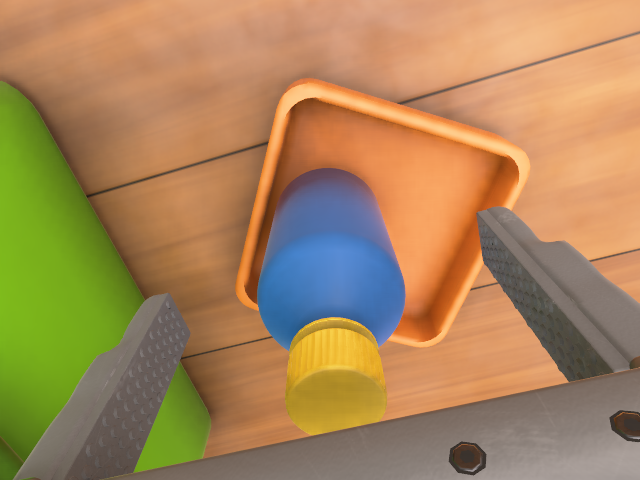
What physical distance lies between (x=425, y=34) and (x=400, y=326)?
15.3 centimetres

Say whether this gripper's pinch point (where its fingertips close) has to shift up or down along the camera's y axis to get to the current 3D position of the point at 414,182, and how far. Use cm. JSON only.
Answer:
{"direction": "up", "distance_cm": 4.3}

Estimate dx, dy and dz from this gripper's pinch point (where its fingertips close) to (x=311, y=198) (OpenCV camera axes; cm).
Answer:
(-0.5, -3.1, 2.7)

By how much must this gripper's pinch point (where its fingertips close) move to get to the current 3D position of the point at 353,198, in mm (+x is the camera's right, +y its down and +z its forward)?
(13, -31, 30)

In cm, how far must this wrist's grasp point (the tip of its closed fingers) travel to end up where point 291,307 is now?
1.8

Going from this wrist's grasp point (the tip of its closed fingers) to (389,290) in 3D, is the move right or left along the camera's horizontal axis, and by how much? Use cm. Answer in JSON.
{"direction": "right", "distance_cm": 2.3}

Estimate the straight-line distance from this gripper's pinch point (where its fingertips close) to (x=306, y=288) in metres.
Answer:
0.015

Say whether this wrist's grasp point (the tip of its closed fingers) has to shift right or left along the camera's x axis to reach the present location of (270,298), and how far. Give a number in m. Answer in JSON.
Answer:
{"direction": "left", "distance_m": 0.019}

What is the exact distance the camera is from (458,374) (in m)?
0.293

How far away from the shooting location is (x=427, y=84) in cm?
21.0

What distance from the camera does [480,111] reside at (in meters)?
0.215

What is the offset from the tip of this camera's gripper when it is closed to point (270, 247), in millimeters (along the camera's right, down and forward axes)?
(-20, -10, 12)

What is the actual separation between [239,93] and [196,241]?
0.087m

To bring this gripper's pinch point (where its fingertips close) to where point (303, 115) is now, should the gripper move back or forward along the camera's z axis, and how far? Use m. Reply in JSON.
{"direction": "forward", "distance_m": 0.056}

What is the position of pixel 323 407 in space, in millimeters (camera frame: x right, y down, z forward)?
(1, 45, 116)

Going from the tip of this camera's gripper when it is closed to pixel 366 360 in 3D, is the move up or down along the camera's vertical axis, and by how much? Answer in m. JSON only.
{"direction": "down", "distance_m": 0.019}

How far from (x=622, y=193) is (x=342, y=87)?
165 mm

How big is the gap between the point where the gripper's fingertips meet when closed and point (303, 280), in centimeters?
1.4

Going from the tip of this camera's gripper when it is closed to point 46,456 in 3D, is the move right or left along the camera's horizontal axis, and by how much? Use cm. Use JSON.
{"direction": "left", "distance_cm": 6.3}

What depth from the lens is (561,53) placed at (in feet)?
0.668
